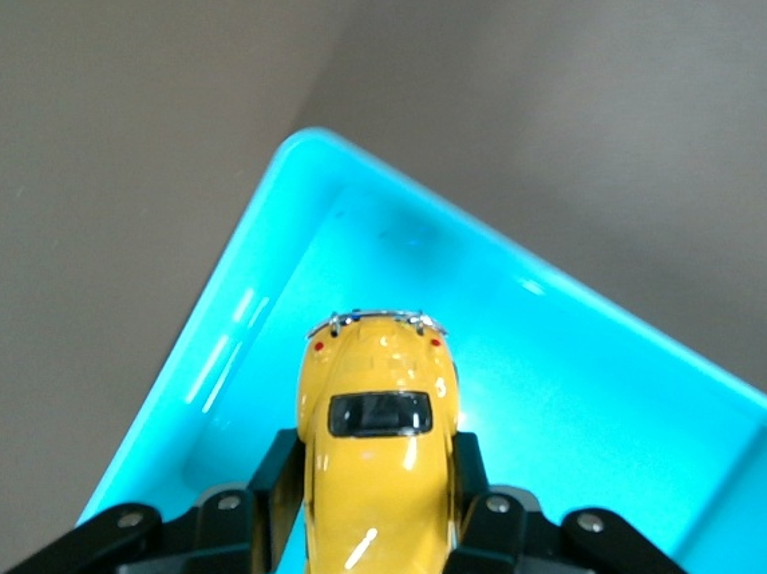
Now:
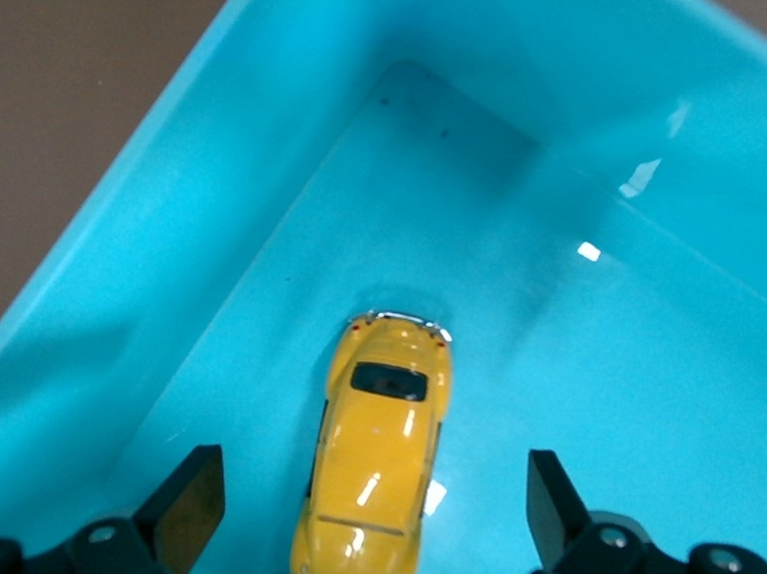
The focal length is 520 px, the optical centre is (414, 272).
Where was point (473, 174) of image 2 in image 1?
[404, 261]
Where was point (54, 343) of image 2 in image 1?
[158, 426]
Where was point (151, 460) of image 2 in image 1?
[210, 459]
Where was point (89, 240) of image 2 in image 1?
[172, 381]
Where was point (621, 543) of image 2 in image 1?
on the gripper
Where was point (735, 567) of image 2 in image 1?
on the gripper
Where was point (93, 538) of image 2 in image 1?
on the gripper
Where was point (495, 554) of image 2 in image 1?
hidden
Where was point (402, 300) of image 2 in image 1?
hidden
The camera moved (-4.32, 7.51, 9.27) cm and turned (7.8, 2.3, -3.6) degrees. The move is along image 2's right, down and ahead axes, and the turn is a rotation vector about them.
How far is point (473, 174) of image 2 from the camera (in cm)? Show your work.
In image 1: (404, 261)
Lens distortion: small
With the camera's turn undone = (404, 261) rotated by (-7.8, -2.3, 3.6) degrees = (381, 331)
Shift in y = 331 − 174 = 157 px
Pixels from centre = 331 − 272 = 59 px
Depth = (focal length × move down − pixels from centre × move ahead) / shift = (520 × 7.51 − 59 × 9.27) / 157 = (3905.2 − 546.93) / 157 = 3358.27 / 157 = 21.4 cm
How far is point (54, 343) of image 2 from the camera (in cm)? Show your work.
In image 1: (158, 426)
Lens distortion: small
With the camera's turn undone = (158, 426) rotated by (-7.8, -2.3, 3.6) degrees = (105, 492)
Shift in y = 492 − 343 = 149 px
Pixels from centre = 492 − 272 = 220 px
Depth = (focal length × move down − pixels from centre × move ahead) / shift = (520 × 7.51 − 220 × 9.27) / 149 = (3905.2 − 2039.4) / 149 = 1865.8 / 149 = 12.5 cm
